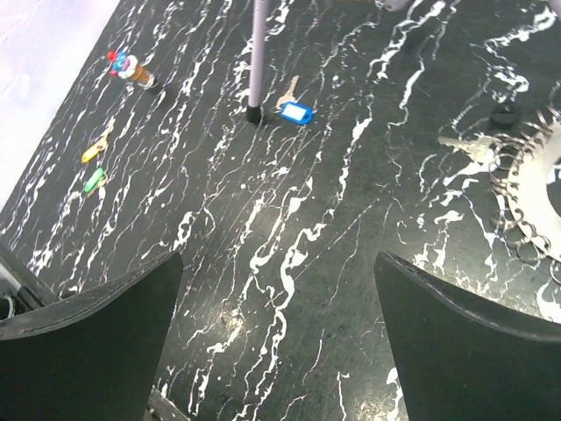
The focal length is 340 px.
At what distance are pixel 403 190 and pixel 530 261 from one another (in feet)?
0.384

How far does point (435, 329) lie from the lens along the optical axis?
92 mm

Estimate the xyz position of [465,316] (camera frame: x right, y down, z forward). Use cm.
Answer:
(4.2, 2.4, 7.9)

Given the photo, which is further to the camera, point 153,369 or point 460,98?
point 460,98

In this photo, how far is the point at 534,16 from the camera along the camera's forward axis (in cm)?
32.6

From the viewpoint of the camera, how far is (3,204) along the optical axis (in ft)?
2.434

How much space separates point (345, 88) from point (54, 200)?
56.8 centimetres

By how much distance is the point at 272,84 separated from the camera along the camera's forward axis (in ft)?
1.527

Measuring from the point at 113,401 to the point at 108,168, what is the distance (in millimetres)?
573

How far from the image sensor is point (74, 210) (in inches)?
23.48

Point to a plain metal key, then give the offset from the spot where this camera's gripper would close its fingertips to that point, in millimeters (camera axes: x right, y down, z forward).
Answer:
(468, 147), offset (174, -81, 164)

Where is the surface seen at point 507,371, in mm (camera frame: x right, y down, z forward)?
(42, 29, 64)

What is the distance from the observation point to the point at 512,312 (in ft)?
0.269

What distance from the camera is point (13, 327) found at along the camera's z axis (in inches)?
2.61

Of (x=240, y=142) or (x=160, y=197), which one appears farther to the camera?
(x=160, y=197)

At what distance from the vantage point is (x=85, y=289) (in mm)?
510

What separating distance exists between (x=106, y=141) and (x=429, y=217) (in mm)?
565

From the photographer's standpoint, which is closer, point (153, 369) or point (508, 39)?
point (153, 369)
